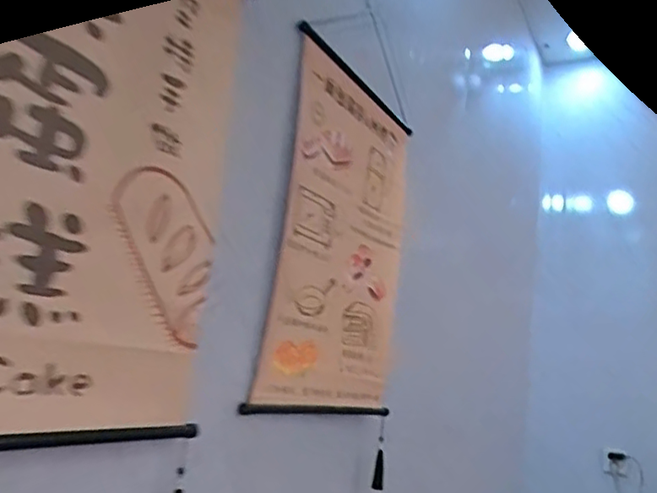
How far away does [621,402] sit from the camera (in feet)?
7.248

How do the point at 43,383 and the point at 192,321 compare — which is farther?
the point at 192,321

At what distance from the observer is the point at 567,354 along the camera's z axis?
231.3cm

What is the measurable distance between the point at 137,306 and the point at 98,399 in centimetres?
10.3

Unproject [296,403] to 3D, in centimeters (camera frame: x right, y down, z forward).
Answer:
(-4.9, 24.1, 92.9)

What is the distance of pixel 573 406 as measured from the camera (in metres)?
2.276

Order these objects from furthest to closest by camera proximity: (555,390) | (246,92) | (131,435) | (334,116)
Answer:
1. (555,390)
2. (334,116)
3. (246,92)
4. (131,435)

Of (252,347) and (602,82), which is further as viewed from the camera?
(602,82)

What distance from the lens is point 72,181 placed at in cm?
57.7

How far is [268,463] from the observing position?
2.993 feet

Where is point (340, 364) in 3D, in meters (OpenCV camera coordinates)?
(0.021, 0.203, 1.038)

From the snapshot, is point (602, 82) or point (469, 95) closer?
point (469, 95)

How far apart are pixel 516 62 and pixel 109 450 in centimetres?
219.7

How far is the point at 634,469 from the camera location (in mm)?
2145

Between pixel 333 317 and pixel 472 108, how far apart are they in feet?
3.603

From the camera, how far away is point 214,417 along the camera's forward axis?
0.762m

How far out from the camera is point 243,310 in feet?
2.639

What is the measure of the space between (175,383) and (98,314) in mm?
133

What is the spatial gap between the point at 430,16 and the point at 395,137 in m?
0.380

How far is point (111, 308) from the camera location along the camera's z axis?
0.623m

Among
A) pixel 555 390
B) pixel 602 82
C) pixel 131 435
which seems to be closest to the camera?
pixel 131 435

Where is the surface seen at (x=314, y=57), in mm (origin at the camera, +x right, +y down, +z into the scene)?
(-22, -303, 967)

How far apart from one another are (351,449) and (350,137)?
56.4 cm
